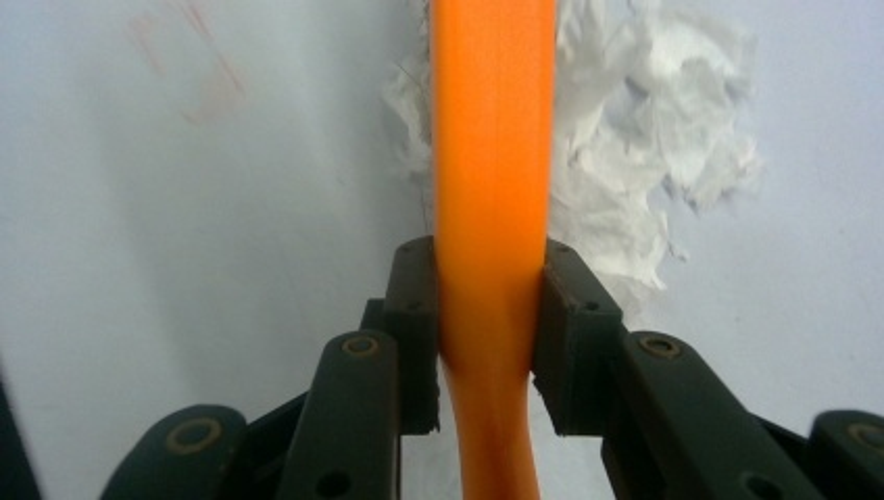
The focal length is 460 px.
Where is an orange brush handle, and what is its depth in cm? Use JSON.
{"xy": [493, 48], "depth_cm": 7.8}
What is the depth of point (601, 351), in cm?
7.6
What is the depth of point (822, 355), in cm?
17.1
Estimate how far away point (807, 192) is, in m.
0.174
